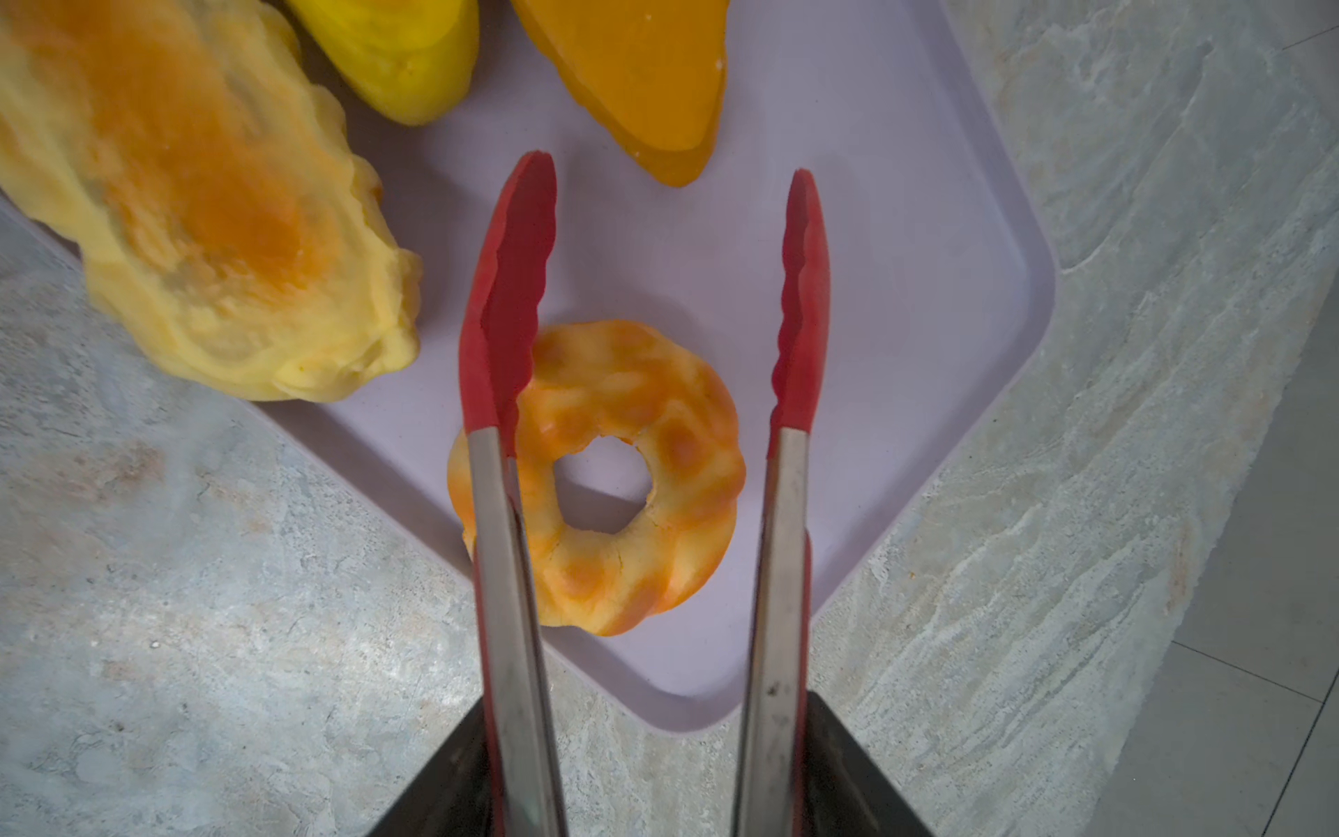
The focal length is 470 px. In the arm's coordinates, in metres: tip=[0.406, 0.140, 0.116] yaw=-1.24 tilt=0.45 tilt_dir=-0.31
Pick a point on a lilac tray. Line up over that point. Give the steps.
Lilac tray: pixel (853, 97)
Where the gripper would land: (584, 587)
Gap right in the image ≈ 0.111 m
Gap up in the image ≈ 0.170 m
Image right, in the arm's axes = (cos(yaw), sin(yaw)) = (cos(-1.24), sin(-1.24)) = (0.325, -0.946)
Image up, in the arm's axes = (-sin(yaw), cos(yaw)) = (0.946, 0.325)
Move = gap right × image right + gap up × image up = 0.111 × (0.325, -0.946) + 0.170 × (0.946, 0.325) = (0.197, -0.050) m
Goal = tip + move = (0.406, 0.140) + (0.197, -0.050) = (0.603, 0.090) m
Distance to move = √(0.197² + (-0.050)²) = 0.203 m
Lined up before moving (within 0.02 m)? 0.203 ≥ 0.02, so no
